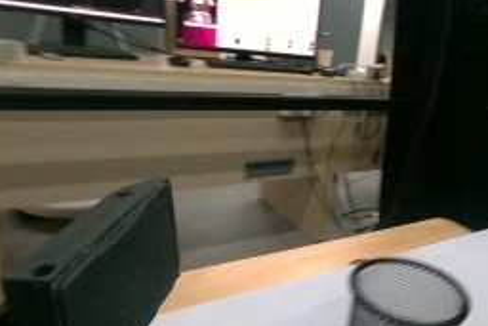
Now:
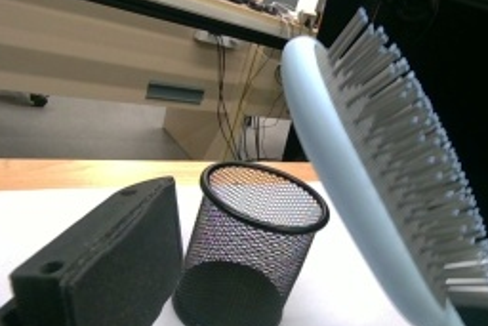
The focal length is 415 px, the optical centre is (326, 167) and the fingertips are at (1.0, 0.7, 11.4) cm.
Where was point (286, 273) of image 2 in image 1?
out of view
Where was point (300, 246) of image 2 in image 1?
out of view
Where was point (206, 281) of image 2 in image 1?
out of view
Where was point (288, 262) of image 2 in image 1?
out of view
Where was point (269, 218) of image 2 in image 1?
[415, 313]
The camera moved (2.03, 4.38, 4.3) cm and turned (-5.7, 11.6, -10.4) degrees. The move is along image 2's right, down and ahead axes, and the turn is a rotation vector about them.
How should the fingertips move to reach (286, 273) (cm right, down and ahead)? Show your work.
Same point in image 1: out of view, so can't triangulate
Depth ≈ 27.2 cm
Right of the camera = (x - centre x) · depth / focal length = (286 - 326) · 27.2 / 415 = -2.6 cm
Down from the camera = (y - centre y) · depth / focal length = (273 - 167) · 27.2 / 415 = 6.9 cm
From the fingertips = (right, down, depth) - fingertips = (-2.6, 6.9, 27.2) - (1.0, 0.7, 11.4) = (-3.6, 6.2, 15.8) cm
Would the fingertips close on that exact spot? no
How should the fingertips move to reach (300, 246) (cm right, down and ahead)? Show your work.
Same point in image 1: out of view, so can't triangulate
Depth ≈ 26.5 cm
Right of the camera = (x - centre x) · depth / focal length = (300 - 326) · 26.5 / 415 = -1.7 cm
Down from the camera = (y - centre y) · depth / focal length = (246 - 167) · 26.5 / 415 = 5.0 cm
From the fingertips = (right, down, depth) - fingertips = (-1.7, 5.0, 26.5) - (1.0, 0.7, 11.4) = (-2.7, 4.3, 15.1) cm
Would the fingertips close on that exact spot? no
